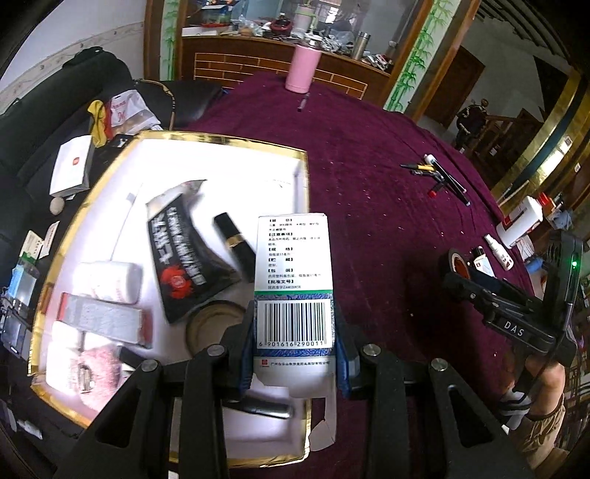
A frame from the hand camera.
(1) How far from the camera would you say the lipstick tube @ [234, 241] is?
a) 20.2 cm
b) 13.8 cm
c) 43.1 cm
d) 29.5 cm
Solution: a)
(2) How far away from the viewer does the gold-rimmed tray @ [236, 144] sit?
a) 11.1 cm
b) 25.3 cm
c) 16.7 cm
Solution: b)
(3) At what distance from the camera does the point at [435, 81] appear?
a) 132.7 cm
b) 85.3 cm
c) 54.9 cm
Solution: b)
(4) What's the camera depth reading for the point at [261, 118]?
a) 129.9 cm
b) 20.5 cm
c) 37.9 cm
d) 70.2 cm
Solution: c)
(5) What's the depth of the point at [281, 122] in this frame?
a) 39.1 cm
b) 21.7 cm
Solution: a)
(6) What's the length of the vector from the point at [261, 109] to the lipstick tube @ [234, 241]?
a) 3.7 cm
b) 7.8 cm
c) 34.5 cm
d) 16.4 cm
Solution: c)
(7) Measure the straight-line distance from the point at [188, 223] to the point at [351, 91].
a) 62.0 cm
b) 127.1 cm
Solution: b)
